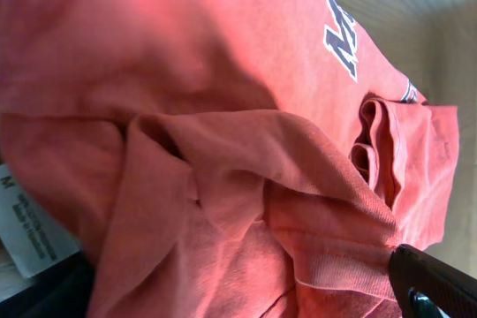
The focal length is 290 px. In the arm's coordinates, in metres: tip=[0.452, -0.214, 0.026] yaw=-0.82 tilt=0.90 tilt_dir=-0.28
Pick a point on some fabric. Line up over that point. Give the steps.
Fabric: pixel (222, 138)
Going straight down, the gripper lands at: (222, 250)
Gap right in the image ≈ -0.003 m
Gap up in the image ≈ 0.041 m
Image right, in the arm's axes = (cos(yaw), sin(yaw)) = (cos(-0.82), sin(-0.82)) = (0.682, -0.731)
Image up, in the arm's axes = (-sin(yaw), cos(yaw)) = (0.731, 0.682)
Move = gap right × image right + gap up × image up = -0.003 × (0.682, -0.731) + 0.041 × (0.731, 0.682) = (0.028, 0.030) m
Goal = tip + move = (0.452, -0.214) + (0.028, 0.030) = (0.480, -0.184) m
Length of the move = √(0.028² + 0.030²) = 0.041 m
Lined up before moving (within 0.02 m)? 0.041 ≥ 0.02, so no
